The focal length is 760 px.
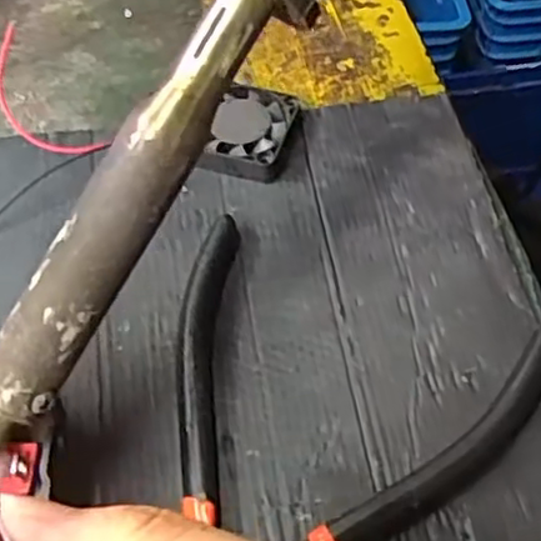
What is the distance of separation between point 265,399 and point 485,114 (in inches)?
34.38

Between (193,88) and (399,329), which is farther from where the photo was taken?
(399,329)

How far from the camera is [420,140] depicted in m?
0.302

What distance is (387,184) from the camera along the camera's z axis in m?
0.291

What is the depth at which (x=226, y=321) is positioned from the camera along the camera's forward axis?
0.266 metres

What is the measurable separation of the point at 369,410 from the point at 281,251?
0.222 ft

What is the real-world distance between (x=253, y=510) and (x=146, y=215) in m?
0.099

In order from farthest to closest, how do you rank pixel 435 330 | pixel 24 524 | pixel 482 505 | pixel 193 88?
pixel 435 330 → pixel 482 505 → pixel 193 88 → pixel 24 524

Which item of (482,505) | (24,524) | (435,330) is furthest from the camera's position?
(435,330)

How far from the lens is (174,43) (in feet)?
1.130

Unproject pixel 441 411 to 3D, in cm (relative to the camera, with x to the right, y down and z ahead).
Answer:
(5.5, 4.5, 24.4)

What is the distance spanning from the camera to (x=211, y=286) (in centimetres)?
26.3

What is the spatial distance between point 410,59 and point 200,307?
0.155 meters

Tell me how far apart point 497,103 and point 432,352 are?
2.762 ft

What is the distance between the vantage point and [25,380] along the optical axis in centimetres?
19.3

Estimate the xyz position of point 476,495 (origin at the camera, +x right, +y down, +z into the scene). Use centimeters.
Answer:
(6.2, 6.8, 22.9)

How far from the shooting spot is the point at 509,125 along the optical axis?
105.7 cm

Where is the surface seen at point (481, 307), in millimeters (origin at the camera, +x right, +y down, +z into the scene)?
(74, 13, 264)

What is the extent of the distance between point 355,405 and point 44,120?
0.177m

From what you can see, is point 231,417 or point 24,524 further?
point 231,417

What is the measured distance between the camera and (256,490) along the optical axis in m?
0.236

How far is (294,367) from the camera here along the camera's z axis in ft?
0.840

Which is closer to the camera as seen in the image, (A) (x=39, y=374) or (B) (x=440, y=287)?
(A) (x=39, y=374)
